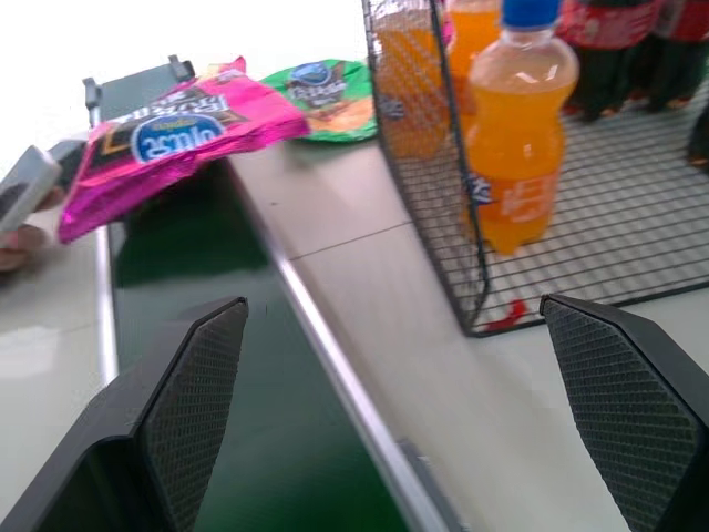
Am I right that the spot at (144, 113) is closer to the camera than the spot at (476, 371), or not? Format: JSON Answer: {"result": false}
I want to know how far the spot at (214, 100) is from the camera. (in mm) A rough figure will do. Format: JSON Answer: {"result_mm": 303}
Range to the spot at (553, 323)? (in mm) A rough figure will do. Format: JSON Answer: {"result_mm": 98}
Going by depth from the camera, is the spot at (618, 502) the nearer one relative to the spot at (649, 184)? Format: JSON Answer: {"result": true}
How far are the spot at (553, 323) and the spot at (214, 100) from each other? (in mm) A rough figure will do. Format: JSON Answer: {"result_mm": 282}
